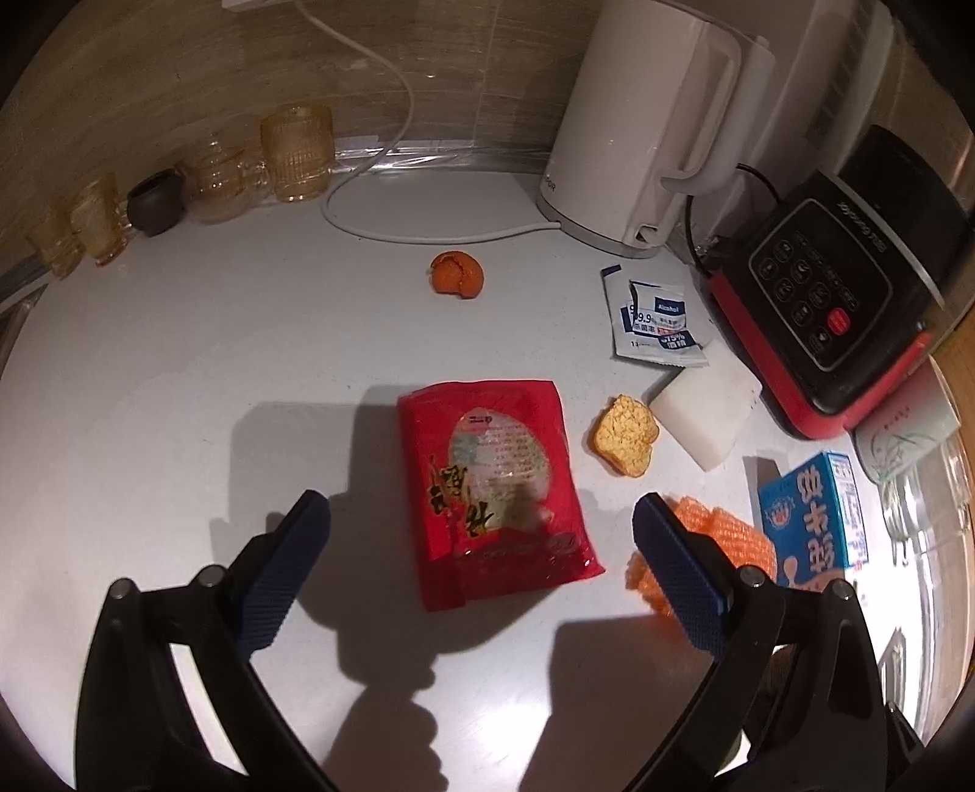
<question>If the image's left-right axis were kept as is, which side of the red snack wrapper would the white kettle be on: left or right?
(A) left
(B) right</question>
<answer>B</answer>
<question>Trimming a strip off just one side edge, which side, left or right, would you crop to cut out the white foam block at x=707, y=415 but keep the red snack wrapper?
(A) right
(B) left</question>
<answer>A</answer>
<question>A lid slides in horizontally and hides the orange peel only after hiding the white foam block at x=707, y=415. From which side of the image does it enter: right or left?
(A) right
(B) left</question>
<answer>A</answer>
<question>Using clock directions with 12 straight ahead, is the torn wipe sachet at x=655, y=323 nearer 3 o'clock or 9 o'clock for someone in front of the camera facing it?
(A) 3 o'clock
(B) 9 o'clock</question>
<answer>B</answer>
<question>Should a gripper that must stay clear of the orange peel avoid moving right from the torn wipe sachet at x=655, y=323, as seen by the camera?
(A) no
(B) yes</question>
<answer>A</answer>
